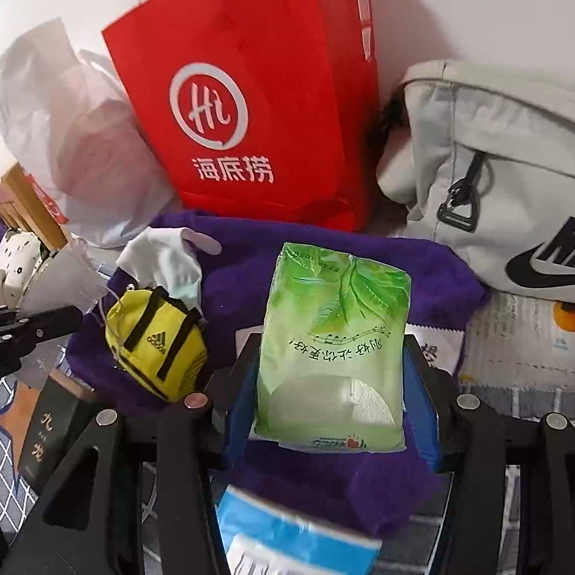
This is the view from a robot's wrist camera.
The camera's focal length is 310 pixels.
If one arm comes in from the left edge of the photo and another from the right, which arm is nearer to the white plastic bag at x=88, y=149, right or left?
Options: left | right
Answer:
left
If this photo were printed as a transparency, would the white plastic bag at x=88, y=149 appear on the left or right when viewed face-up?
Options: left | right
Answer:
left
